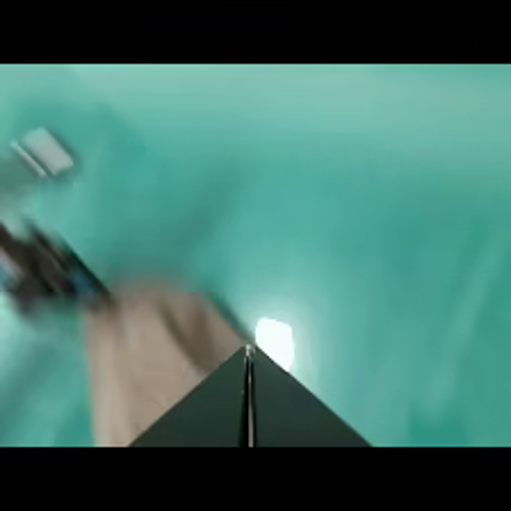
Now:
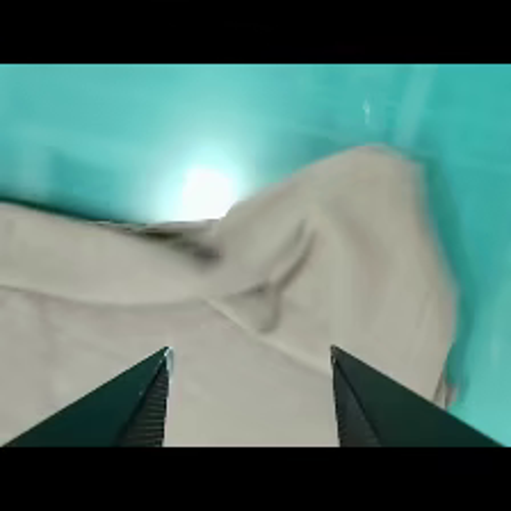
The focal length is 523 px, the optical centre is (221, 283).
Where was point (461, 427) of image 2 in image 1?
on the gripper
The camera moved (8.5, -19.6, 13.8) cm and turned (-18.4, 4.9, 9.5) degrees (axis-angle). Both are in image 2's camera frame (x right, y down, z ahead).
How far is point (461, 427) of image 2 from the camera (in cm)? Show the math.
Match in image 1: it moves with the camera, so can't triangulate
Depth ≈ 10.8 cm
